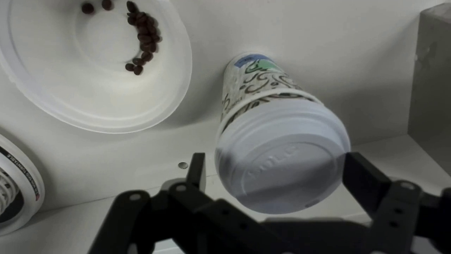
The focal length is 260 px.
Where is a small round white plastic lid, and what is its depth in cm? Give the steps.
Pixel: (284, 145)
Edge pixels: (224, 185), (344, 127)
Apparent size = √((344 - 224)² + (185 - 127)²) = 133 px
Actual size ≈ 8.0 cm
Depth = focal length · actual size / apparent size = 260 · 8.0 / 133 = 15.6 cm
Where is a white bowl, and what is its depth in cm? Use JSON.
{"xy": [68, 48], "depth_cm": 24.8}
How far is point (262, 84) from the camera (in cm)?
17.7
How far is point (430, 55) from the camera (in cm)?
25.5
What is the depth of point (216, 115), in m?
0.314
